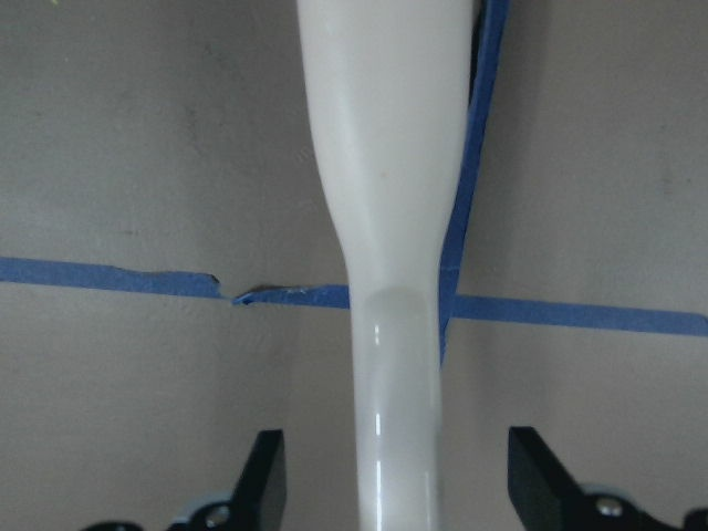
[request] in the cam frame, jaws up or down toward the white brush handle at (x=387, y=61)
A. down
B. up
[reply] B.
